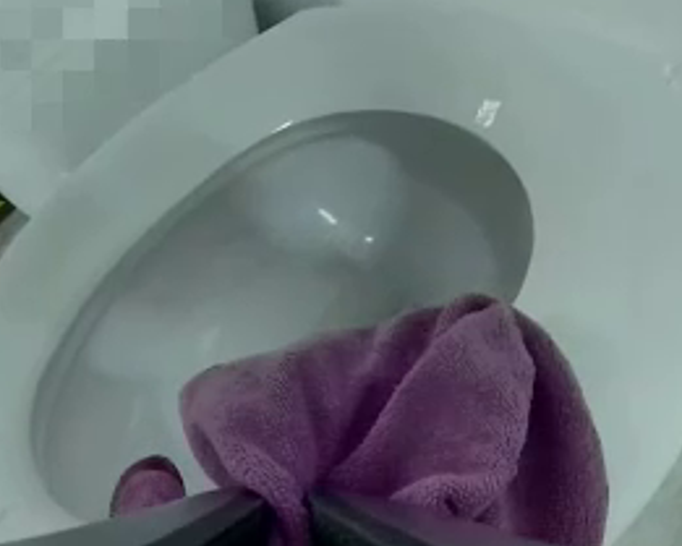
Q: Give the depth of the purple cloth located at column 435, row 411 relative to the camera.
(A) 64 mm (B) 106 mm
A: (B)
Q: From the purple cloth located at column 435, row 411, how far is the spot at column 597, row 197?
(A) 1086 mm (B) 164 mm (C) 308 mm (D) 579 mm
A: (B)
Q: What is the distance between the camera and the spot at column 145, row 24?
(A) 847 mm (B) 558 mm
A: (B)
Q: Is the spot at column 223, row 97 farther from the camera than the spot at column 77, row 353, or is it the other way around?
(A) the spot at column 223, row 97 (B) the spot at column 77, row 353
A: (A)
Q: Figure out the depth difference between the spot at column 411, row 225 and the closer spot at column 597, row 197
(A) 130 mm (B) 313 mm (C) 202 mm
A: (C)
Q: Tell me how far into the scene the spot at column 74, row 142 sits, measured from the camera.
(A) 61 mm (B) 277 mm (C) 587 mm (D) 130 mm
A: (C)
